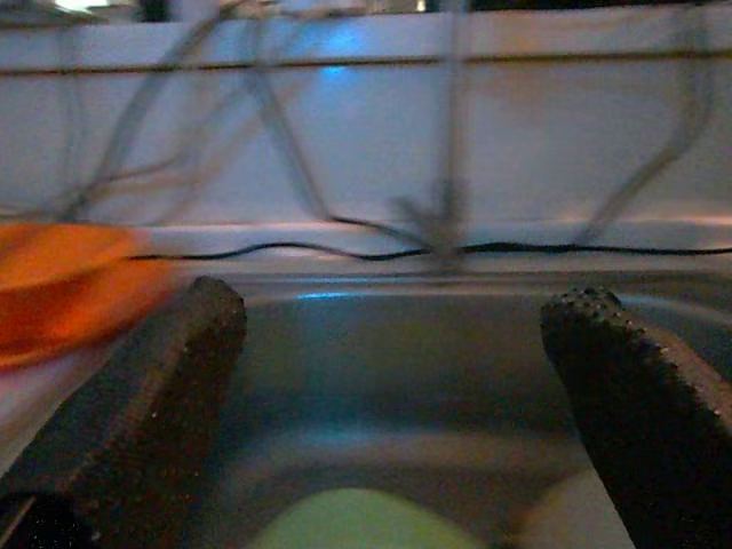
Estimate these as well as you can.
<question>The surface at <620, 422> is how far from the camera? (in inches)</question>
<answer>3 in</answer>
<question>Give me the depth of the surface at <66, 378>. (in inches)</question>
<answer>12 in</answer>
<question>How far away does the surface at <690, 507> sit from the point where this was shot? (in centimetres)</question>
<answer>6 cm</answer>
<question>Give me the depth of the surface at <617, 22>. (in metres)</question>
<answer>0.39 m</answer>
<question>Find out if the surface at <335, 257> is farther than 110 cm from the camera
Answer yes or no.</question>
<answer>no</answer>
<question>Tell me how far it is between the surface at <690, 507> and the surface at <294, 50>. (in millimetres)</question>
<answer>433 mm</answer>
